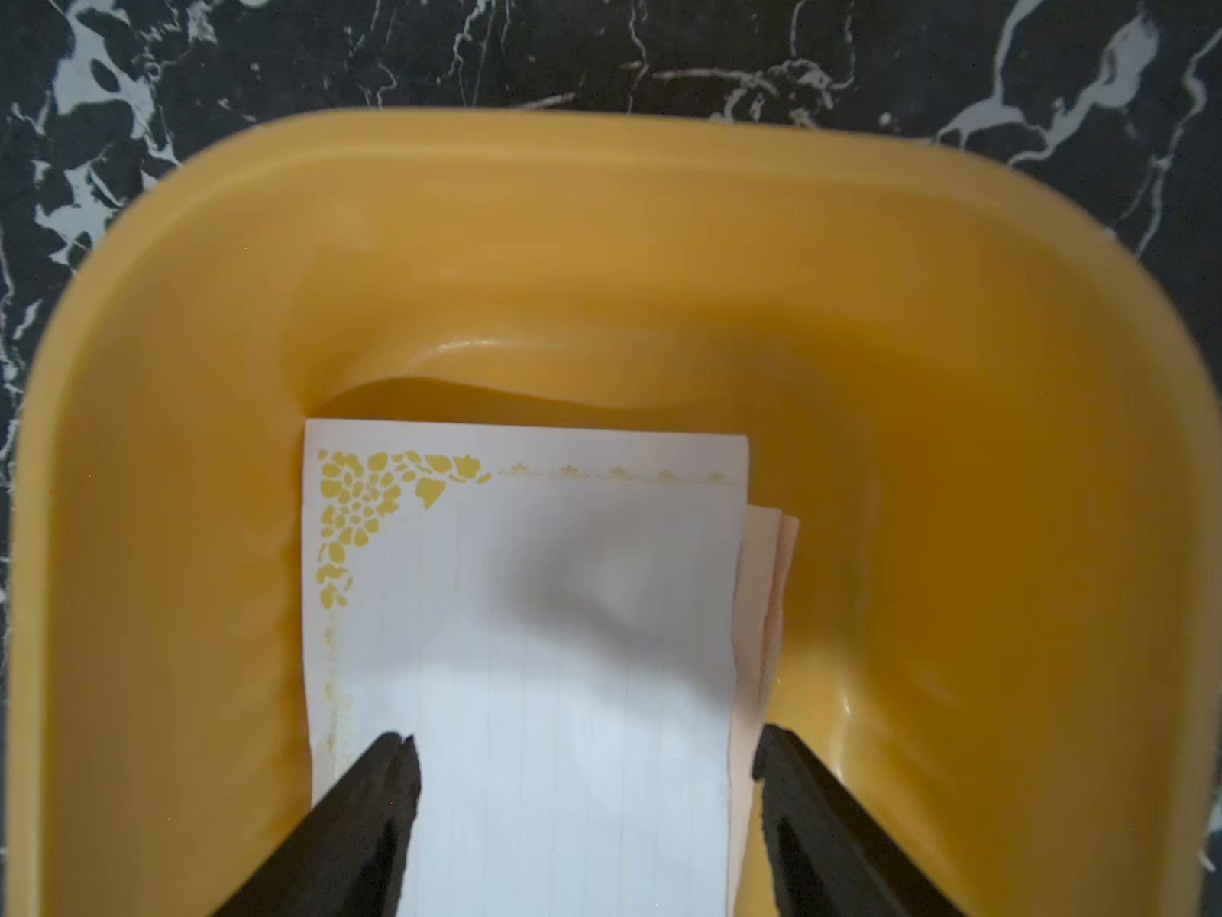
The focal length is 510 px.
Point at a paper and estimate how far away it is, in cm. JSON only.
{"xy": [526, 635], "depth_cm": 11.4}
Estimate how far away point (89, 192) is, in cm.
13.5
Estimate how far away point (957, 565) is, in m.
0.101
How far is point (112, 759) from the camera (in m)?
0.084
